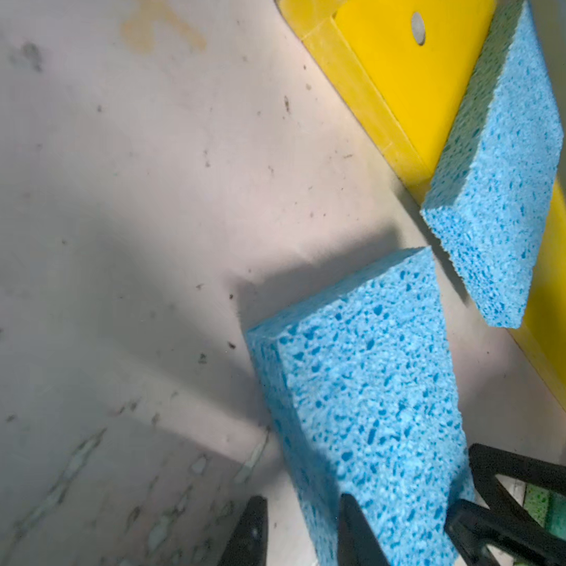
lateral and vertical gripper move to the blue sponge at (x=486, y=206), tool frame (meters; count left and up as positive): -0.074, 0.061
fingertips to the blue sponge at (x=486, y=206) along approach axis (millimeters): 73
